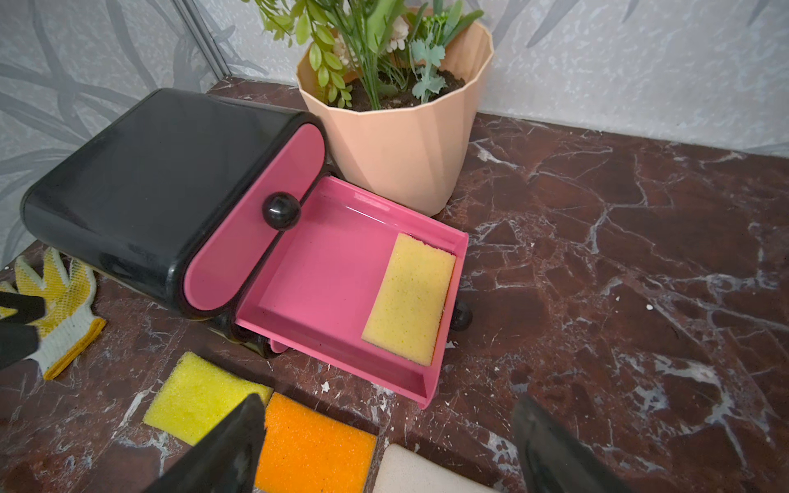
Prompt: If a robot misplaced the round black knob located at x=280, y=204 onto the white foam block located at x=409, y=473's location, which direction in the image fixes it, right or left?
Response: left

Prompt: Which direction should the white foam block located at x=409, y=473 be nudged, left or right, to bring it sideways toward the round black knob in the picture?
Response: left

